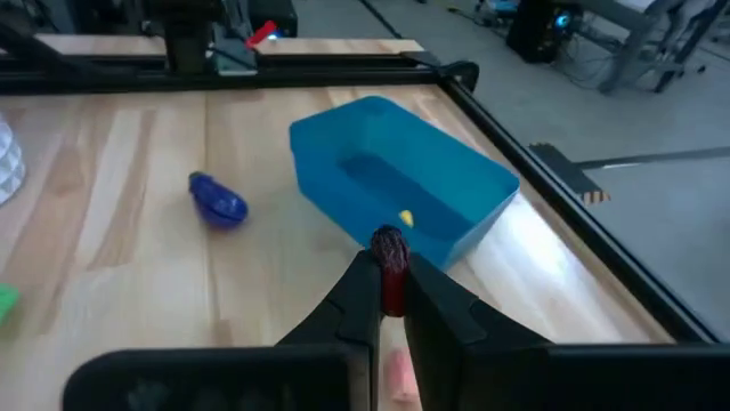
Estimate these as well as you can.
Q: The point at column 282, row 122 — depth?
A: Approximately 0.462 m.
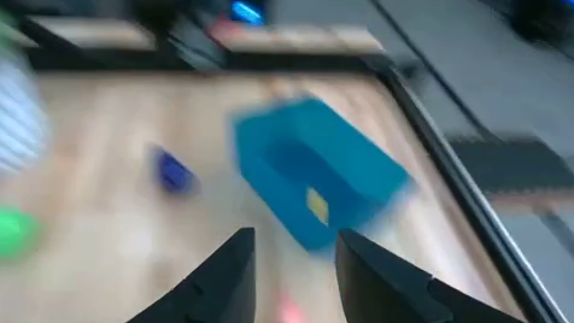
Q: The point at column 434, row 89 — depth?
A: Approximately 2.485 m.
